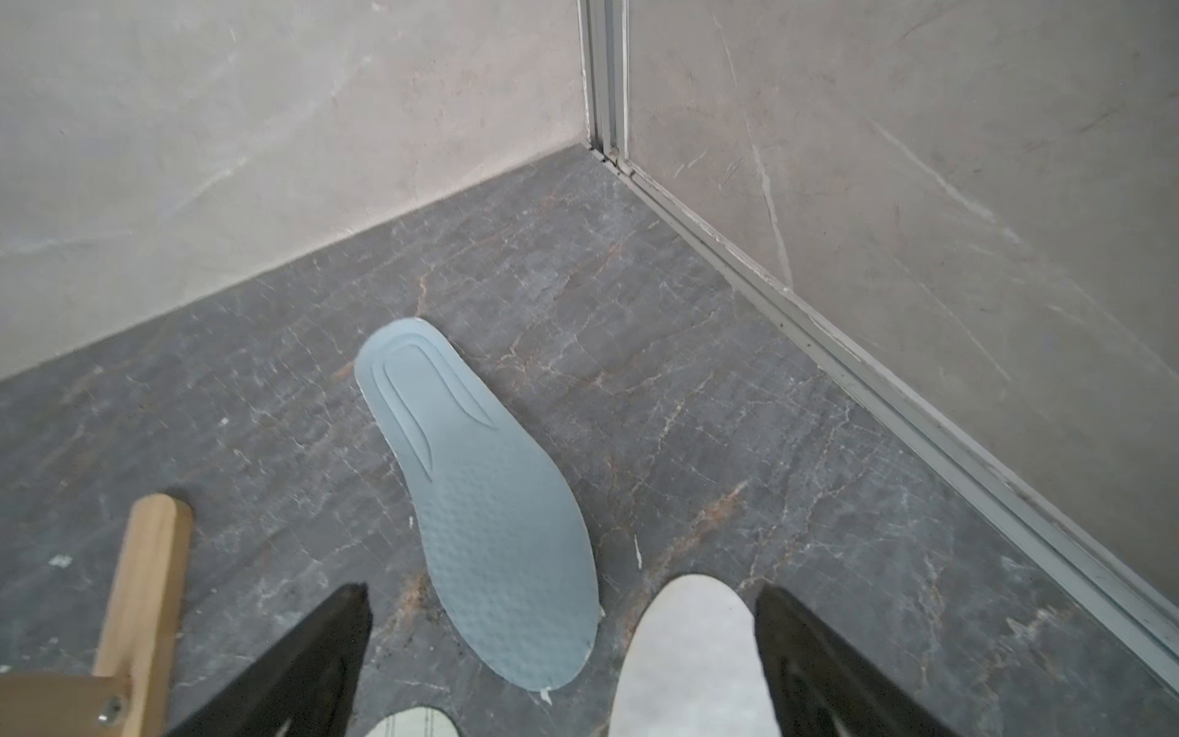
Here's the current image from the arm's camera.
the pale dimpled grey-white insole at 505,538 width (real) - 83 mm.
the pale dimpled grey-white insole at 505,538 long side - 233 mm.
